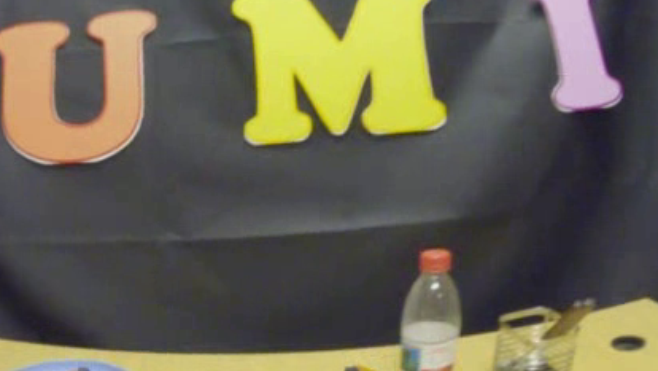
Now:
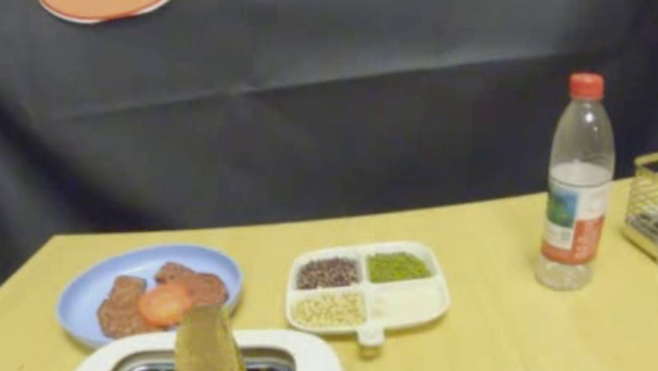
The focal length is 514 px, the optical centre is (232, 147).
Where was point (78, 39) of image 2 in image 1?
[36, 176]
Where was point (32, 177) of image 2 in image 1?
out of view
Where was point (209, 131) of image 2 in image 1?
[136, 268]
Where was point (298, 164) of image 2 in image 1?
[212, 304]
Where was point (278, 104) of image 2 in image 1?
[199, 250]
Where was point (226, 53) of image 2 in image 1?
[158, 202]
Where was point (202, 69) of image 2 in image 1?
[136, 214]
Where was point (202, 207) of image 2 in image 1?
[125, 333]
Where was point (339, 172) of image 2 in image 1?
[248, 313]
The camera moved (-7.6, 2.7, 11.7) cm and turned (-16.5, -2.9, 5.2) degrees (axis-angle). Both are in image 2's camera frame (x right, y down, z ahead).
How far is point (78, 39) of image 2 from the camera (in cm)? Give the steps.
Same point in image 1: (36, 176)
Lens distortion: too large to triangulate
Depth by eye ≈ 77.5 cm
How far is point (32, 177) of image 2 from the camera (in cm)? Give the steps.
Same point in image 1: out of view, so can't triangulate
Depth by eye ≈ 85.8 cm
